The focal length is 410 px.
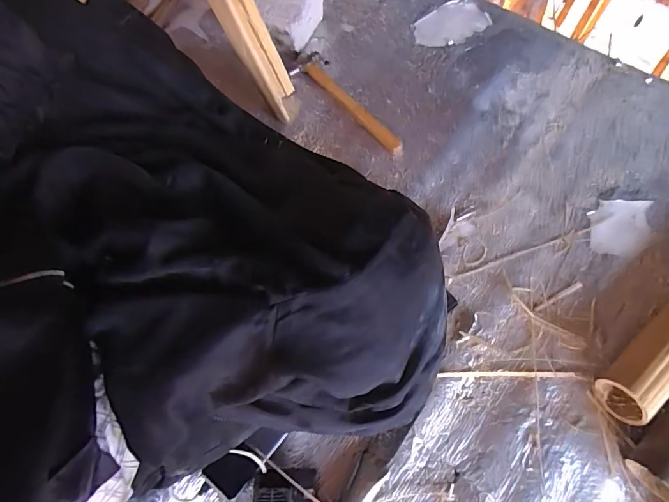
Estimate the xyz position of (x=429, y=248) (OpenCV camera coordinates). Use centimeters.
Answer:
(10.1, -0.3, 42.1)

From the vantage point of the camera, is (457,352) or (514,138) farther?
(514,138)

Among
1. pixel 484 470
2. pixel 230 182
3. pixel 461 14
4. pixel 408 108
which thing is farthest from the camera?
pixel 461 14

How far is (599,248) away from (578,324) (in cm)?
13.2

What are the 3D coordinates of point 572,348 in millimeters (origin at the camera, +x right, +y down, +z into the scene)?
(327, 133, 537)

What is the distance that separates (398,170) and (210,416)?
466mm

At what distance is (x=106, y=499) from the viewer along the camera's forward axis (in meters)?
0.443

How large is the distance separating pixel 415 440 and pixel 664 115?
707 millimetres

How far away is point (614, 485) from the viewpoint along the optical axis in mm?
478

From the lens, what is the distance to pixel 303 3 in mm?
722

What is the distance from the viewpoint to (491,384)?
0.542 metres

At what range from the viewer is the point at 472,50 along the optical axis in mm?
763

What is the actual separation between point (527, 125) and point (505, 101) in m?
0.065

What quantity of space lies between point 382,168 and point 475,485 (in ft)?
1.589

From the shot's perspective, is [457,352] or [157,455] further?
[457,352]

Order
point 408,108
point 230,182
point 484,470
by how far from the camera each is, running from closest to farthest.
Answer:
1. point 230,182
2. point 484,470
3. point 408,108

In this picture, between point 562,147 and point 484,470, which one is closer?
point 484,470

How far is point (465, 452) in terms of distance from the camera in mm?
516

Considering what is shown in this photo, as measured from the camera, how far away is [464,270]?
0.609 m

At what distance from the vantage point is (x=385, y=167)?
27.33 inches

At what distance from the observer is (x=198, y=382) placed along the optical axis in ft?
1.237

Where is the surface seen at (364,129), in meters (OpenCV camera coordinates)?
(0.056, -0.215, 0.716)

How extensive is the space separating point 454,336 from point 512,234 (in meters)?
0.190
